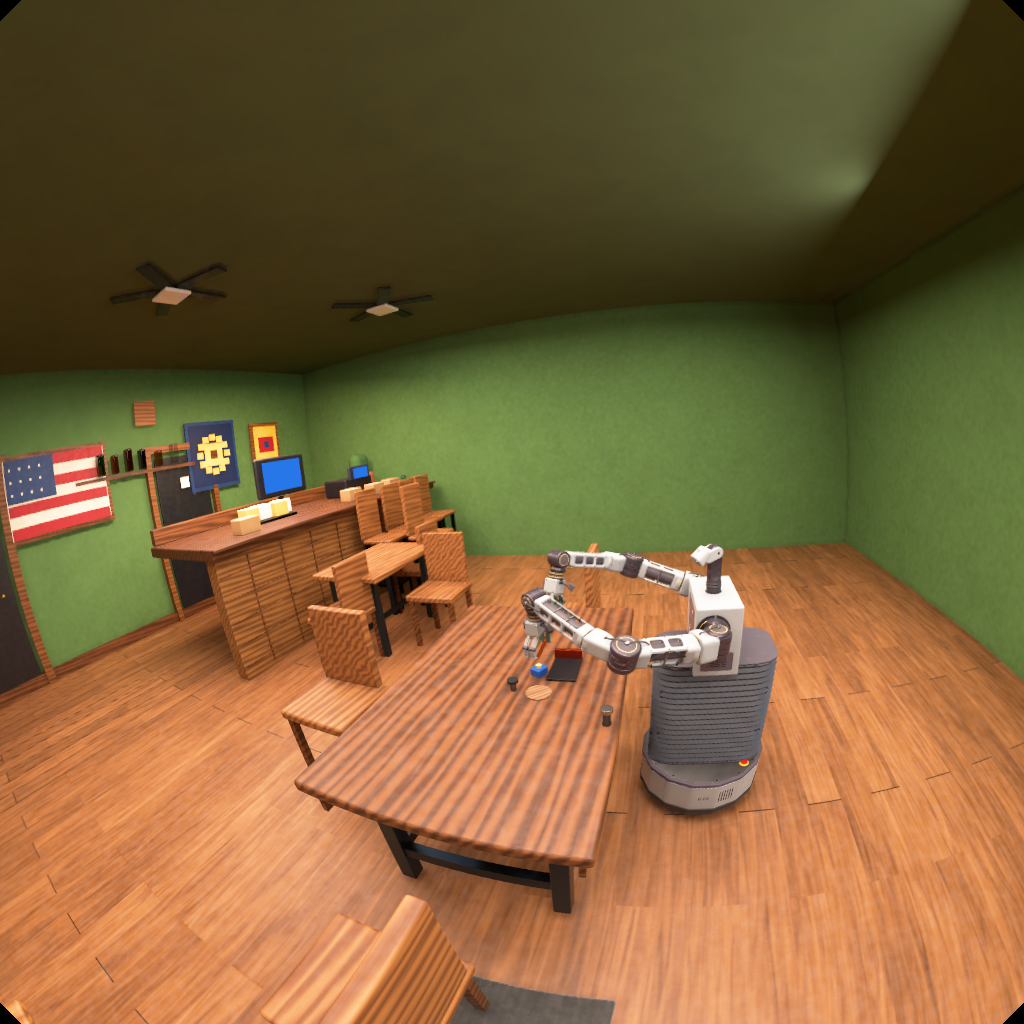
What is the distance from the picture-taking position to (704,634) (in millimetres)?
1310

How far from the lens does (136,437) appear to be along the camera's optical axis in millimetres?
3799

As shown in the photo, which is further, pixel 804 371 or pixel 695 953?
pixel 804 371

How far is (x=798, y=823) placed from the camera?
124.5 centimetres

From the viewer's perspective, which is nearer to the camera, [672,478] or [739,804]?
[739,804]

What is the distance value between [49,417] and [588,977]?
618.1 centimetres

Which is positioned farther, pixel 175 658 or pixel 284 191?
pixel 175 658

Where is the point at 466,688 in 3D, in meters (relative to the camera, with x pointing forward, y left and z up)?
(1.604, 0.182, -0.705)

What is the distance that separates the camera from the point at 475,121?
4.690 ft

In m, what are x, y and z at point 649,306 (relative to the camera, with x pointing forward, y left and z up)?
(4.937, -1.792, 2.678)

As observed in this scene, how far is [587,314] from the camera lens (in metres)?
5.201

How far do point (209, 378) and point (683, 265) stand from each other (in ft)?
20.360

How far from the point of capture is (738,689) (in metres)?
1.438

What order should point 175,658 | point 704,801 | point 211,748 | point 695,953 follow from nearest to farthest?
point 695,953, point 704,801, point 211,748, point 175,658

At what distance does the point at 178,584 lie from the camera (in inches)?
170.25

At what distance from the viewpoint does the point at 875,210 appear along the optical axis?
1739 mm

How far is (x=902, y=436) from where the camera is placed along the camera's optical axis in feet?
10.157

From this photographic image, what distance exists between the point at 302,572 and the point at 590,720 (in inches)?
131.56

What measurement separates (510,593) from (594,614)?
2585mm

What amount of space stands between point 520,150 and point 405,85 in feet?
2.620

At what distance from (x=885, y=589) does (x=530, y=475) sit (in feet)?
15.353

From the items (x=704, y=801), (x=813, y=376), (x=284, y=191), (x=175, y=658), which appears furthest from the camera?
(x=813, y=376)

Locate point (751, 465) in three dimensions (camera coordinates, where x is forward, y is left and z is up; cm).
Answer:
(495.5, -312.2, 60.6)
